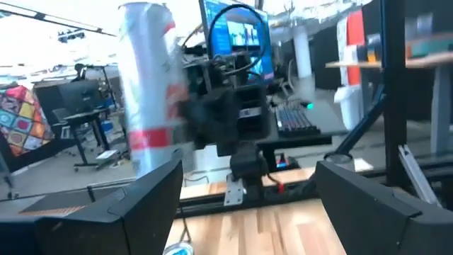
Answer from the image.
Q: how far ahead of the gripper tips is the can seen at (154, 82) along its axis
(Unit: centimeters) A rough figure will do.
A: 10cm.
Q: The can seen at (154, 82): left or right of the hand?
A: Left.
